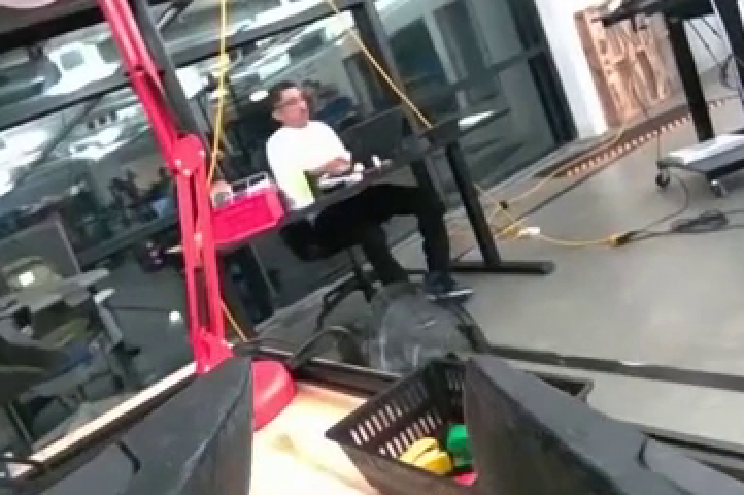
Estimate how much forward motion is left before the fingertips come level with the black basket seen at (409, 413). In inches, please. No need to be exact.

13 in

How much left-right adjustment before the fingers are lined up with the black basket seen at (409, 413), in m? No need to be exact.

right by 0.07 m

